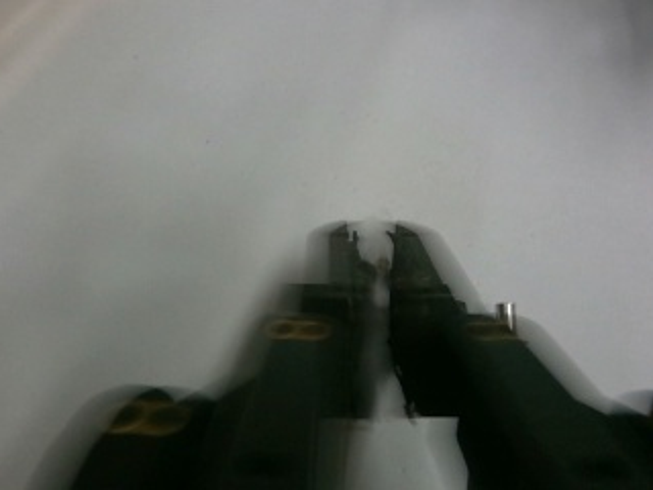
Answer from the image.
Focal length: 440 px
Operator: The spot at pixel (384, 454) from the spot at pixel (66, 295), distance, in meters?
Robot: ~0.076 m.
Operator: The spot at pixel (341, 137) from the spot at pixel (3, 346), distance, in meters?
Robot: ~0.100 m.
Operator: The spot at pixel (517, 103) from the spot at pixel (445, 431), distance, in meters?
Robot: ~0.124 m.
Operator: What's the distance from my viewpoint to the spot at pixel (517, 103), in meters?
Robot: ~0.159 m.
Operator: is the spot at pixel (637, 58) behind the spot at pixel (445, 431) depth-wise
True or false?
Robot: True.
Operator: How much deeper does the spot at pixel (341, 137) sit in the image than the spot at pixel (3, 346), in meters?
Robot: ~0.045 m.
